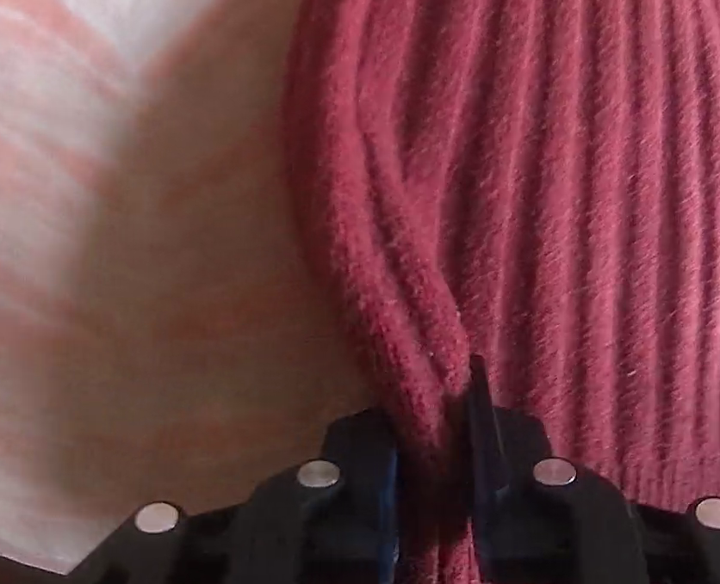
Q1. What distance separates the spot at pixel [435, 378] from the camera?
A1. Around 10.5 cm.

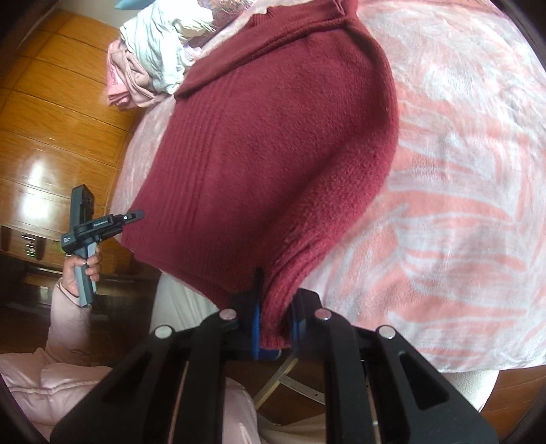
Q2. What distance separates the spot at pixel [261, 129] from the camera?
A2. Around 22.4 cm.

